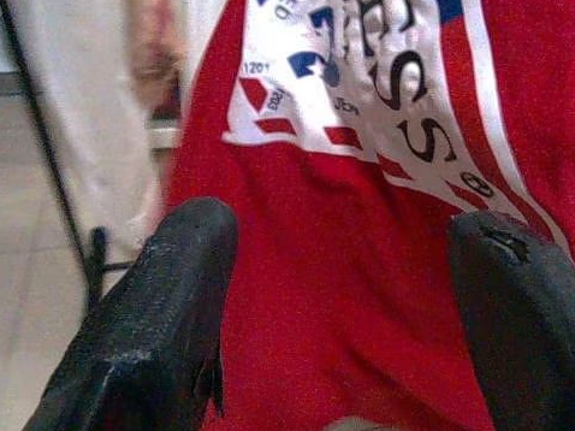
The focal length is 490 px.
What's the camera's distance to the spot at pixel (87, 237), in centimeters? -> 99.2
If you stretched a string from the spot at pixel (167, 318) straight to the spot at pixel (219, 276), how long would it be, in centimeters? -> 2.4
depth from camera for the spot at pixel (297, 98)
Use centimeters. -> 30.8
